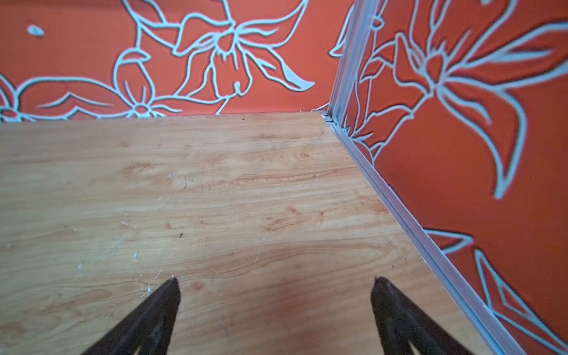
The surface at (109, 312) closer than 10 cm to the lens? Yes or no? no
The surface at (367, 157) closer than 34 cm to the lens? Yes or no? no
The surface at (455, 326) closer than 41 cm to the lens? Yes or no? yes
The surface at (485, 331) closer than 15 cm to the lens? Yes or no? no
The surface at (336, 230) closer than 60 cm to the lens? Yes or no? yes
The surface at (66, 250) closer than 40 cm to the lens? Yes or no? yes
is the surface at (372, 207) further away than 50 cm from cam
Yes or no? no
